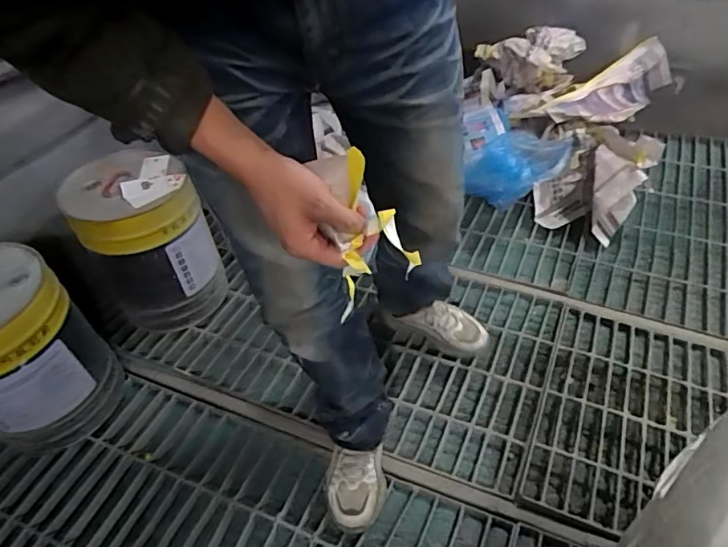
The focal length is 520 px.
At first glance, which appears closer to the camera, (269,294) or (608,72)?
(269,294)

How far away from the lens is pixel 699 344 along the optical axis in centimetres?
114.0

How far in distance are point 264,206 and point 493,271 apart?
3.205 feet

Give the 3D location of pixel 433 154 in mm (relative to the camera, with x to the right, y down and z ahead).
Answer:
(87, -146, 649)

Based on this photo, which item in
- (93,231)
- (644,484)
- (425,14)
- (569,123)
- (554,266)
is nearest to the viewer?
(425,14)

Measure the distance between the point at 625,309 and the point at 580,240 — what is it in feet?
0.788

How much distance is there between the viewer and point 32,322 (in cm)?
88.8

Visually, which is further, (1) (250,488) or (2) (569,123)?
(2) (569,123)

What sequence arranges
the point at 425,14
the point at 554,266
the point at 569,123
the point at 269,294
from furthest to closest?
the point at 569,123
the point at 554,266
the point at 269,294
the point at 425,14

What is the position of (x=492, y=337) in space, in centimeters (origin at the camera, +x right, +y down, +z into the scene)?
(29.7, 15.0, 117.3)

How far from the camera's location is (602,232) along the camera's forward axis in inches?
53.99

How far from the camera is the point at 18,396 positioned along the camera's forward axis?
0.922 m

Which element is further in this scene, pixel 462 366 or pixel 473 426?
pixel 462 366

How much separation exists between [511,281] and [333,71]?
34.18 inches

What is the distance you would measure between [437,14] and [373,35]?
84 millimetres

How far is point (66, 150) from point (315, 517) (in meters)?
0.995

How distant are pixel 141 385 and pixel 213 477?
285mm

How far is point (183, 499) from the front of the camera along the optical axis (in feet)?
3.140

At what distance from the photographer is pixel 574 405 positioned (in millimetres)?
1051

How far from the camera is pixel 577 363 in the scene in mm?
1110

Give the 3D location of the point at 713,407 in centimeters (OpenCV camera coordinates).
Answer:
(72.0, 27.7, 102.6)

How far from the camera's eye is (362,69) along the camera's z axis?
1.845ft

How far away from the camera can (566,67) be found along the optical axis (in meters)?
1.621
